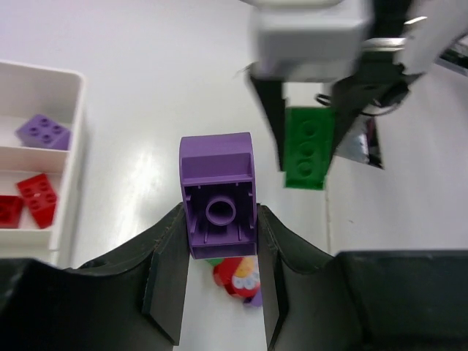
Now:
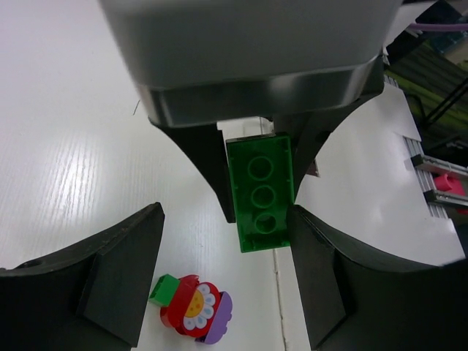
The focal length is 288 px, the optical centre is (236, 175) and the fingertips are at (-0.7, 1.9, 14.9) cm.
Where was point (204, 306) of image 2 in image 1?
[253, 270]
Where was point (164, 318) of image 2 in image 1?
[216, 276]
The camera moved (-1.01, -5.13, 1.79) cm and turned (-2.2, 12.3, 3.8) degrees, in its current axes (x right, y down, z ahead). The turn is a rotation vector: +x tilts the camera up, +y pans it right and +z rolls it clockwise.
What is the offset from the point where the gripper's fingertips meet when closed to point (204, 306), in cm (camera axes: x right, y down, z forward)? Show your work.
Match in image 1: (253, 270)
Lens distortion: small
With the camera's turn undone = (253, 270) rotated by (2.2, -12.3, -3.8) degrees = (197, 259)
Shift in y = 259 - 306 = -47 px
Pixels from centre = 259 - 175 = 84 px
Depth = (focal length · move down - pixels from centre · move ahead) / shift = (288 · (-5.13) - 84 · 1.79) / (-47) = (-1477.44 - 150.36) / (-47) = -1627.8 / (-47) = 34.6 cm
Right of the camera = (x - centre x) · depth / focal length = (204 - 236) · 34.6 / 288 = -3.8 cm
Down from the camera = (y - centre y) · depth / focal length = (306 - 175) · 34.6 / 288 = 15.7 cm
From the fingertips = (right, down, depth) - fingertips = (-3.8, 15.7, 34.6) - (-0.7, 1.9, 14.9) = (-3.1, 13.8, 19.7) cm
Between the fingers? no
